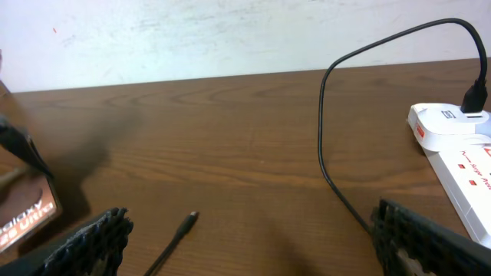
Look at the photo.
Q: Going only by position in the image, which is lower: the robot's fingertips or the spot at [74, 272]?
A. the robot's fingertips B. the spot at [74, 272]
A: B.
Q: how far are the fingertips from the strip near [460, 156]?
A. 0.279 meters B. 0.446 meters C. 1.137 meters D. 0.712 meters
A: A.
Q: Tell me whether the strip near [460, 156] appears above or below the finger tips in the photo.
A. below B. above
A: B.
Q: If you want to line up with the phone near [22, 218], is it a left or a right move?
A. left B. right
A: A.
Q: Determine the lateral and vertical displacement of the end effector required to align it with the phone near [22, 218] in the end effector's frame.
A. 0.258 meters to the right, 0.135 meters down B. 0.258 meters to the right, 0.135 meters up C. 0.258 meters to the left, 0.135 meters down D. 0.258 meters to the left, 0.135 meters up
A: C.
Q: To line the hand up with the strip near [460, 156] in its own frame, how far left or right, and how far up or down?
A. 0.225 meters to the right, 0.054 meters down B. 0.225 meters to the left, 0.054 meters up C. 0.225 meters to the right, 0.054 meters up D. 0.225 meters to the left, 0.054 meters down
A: A.
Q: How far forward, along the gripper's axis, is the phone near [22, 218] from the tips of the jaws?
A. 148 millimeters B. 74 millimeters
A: A.
